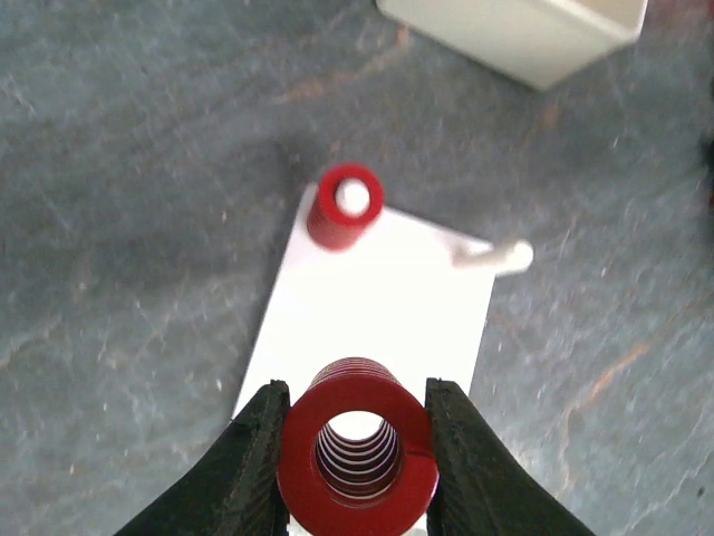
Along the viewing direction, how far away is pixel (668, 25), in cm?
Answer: 34.2 cm
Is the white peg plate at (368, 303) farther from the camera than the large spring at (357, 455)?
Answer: yes
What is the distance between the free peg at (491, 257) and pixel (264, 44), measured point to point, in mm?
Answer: 190 mm
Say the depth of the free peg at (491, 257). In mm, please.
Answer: 224 mm
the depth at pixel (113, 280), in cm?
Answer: 23.1 cm
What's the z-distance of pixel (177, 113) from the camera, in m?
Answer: 0.251 m
